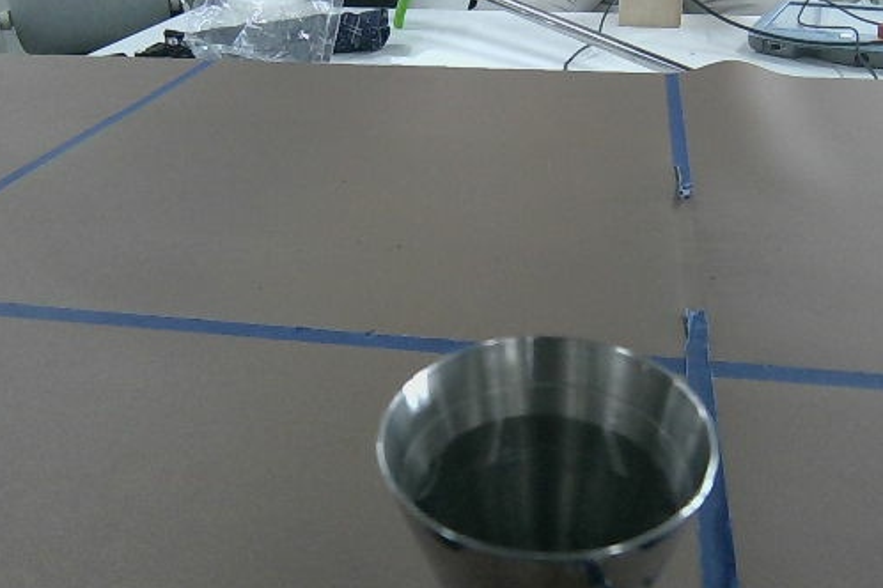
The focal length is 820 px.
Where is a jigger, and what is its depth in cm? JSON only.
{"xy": [548, 463], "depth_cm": 13.9}
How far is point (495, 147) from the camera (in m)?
0.534
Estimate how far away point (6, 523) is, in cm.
25.8
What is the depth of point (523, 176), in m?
0.493
